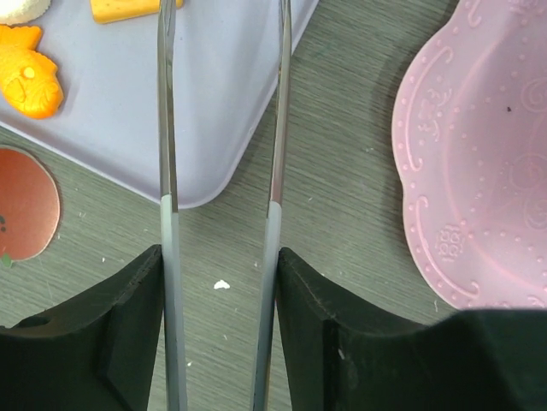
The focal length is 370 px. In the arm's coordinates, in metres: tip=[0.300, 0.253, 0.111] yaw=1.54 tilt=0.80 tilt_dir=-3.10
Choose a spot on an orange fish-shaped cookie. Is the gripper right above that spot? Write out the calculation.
Orange fish-shaped cookie: pixel (23, 70)
Where the gripper would land: (231, 225)
Offset right in the image ≈ -0.125 m
Offset up in the image ≈ 0.096 m
Image right, in the arm's axes = (cos(yaw), sin(yaw)) = (cos(1.54), sin(1.54)) = (0.031, 1.000)
Image up, in the arm's axes = (-sin(yaw), cos(yaw)) = (-1.000, 0.031)
Move = offset right · image right + offset up · image up = -0.125 · (0.031, 1.000) + 0.096 · (-1.000, 0.031) = (-0.100, -0.122) m
New position = tip + move = (0.300, 0.253) + (-0.100, -0.122) = (0.200, 0.131) m
Distance to move = √((-0.100)² + (-0.122)²) = 0.158 m
Lined up (within 0.02 m)? 0.158 ≥ 0.02, so no
